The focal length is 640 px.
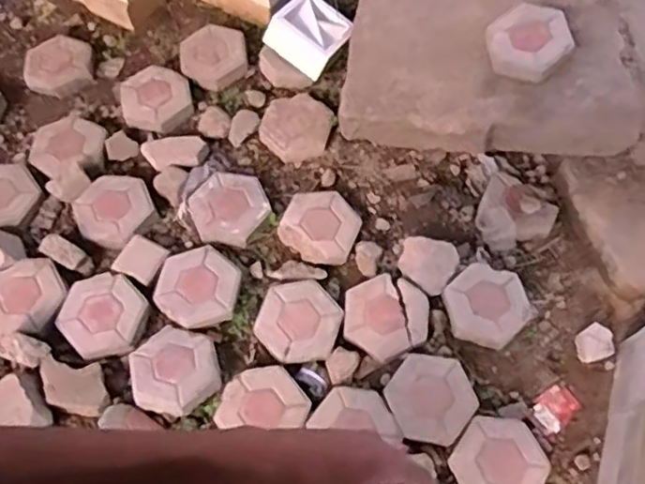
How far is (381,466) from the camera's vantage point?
47.3 cm

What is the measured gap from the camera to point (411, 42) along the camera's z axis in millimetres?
1802

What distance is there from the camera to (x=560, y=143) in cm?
178.6

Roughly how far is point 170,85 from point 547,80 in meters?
1.064

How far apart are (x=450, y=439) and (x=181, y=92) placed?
1.227 metres

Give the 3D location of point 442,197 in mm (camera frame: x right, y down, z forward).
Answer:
(342, -126, 1819)

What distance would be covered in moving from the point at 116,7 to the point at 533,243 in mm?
1457

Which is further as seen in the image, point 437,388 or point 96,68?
point 96,68

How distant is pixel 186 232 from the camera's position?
172.2 cm

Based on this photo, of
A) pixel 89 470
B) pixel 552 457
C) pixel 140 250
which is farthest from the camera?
pixel 140 250

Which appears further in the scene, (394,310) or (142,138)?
(142,138)

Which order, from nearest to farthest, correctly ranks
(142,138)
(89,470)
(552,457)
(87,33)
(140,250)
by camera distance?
(89,470) < (552,457) < (140,250) < (142,138) < (87,33)

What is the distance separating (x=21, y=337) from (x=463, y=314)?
1.086 metres

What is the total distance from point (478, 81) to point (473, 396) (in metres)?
0.828

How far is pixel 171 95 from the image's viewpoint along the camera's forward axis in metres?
1.876

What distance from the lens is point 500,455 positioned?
4.848 ft

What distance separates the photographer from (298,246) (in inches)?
67.36

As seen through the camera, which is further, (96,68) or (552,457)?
(96,68)

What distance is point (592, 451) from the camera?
1.511 metres

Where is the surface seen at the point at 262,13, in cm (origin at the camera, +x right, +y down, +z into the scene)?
(-19.6, -73.9, 207.6)

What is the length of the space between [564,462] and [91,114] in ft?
5.248

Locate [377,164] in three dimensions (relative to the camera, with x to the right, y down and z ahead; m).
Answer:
(0.157, -0.221, 1.834)

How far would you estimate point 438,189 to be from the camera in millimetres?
1823
